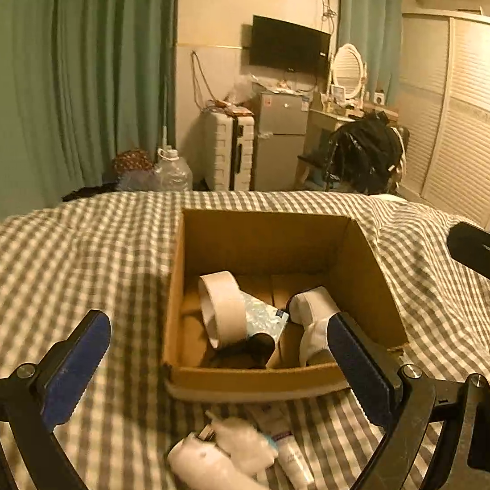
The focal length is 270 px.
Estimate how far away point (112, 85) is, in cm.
172.6
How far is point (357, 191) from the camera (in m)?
1.310
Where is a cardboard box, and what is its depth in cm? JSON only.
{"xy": [279, 256], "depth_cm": 35.0}
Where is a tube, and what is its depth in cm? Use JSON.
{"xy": [272, 421], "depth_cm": 22.5}
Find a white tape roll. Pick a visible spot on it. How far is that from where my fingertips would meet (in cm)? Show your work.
Where the fingertips would meet: pixel (217, 307), depth ≈ 13.1 cm
White tape roll: pixel (220, 294), depth ≈ 25.2 cm
Forward = object depth - fingertip depth = 25.2 - 13.1 = 12.1 cm
Right of the fingertips ≈ 0.2 cm
Down from the fingertips ≈ 2.0 cm
Total distance = √(forward² + right² + down²) = √(12.1² + 0.2² + 2.0²) = 12.3 cm
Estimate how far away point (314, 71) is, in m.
1.895
